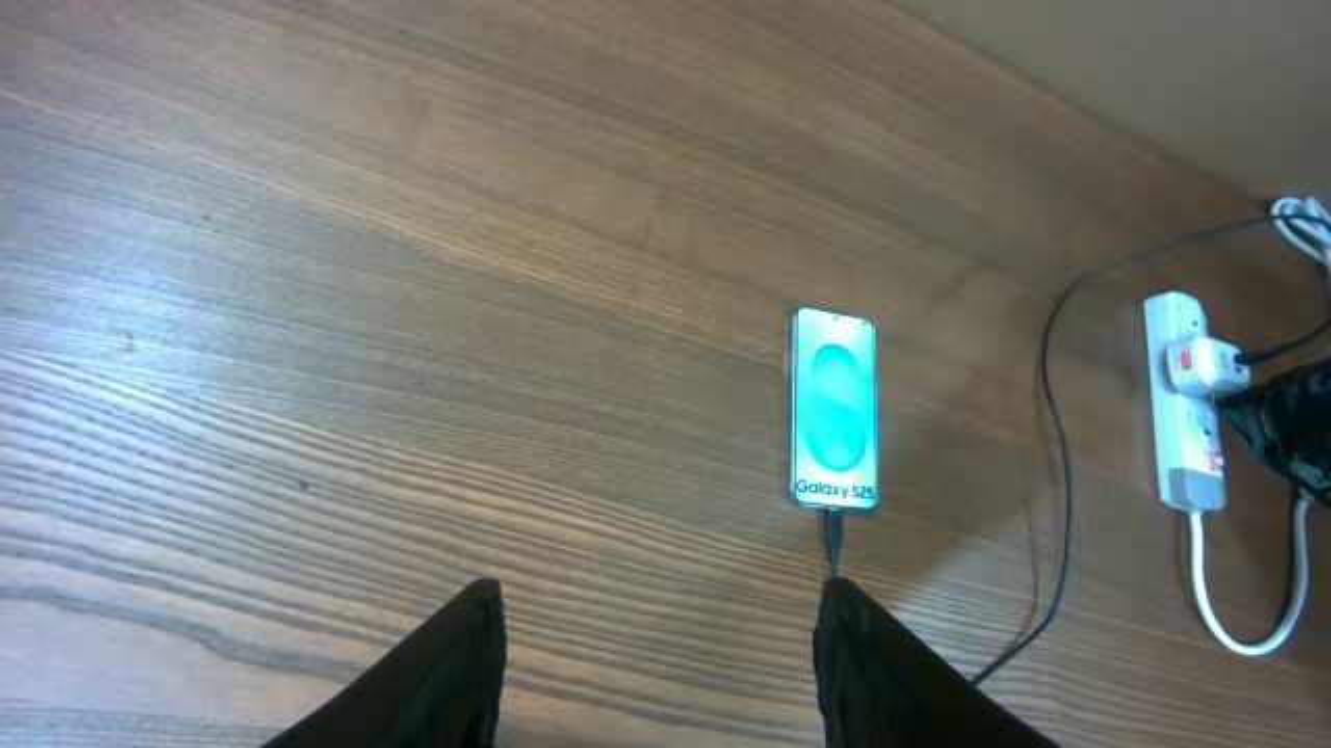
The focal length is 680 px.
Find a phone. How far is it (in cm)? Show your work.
Location: (834, 339)
Edge pixels: (833, 312), (833, 508)
Span in the image = 508 - 312 = 196 px
True span ≈ 14.4 cm
Depth = focal length × true span / span in the image = 680 × 14.4 / 196 = 50.0 cm
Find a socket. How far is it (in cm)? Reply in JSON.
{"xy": [1190, 458], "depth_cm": 59.4}
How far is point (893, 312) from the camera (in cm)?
53.6
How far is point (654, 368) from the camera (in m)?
0.450
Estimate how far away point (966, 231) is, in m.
0.588
